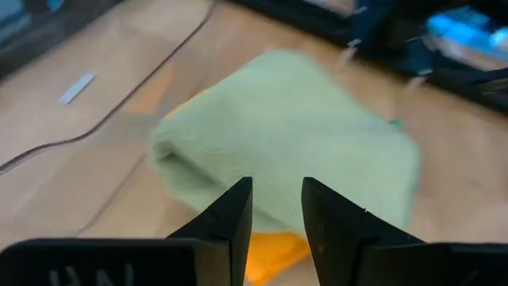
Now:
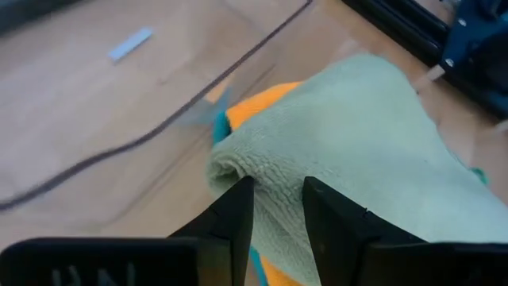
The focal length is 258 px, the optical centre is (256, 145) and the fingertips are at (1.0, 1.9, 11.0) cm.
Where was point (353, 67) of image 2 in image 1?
[264, 63]
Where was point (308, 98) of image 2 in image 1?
[228, 91]
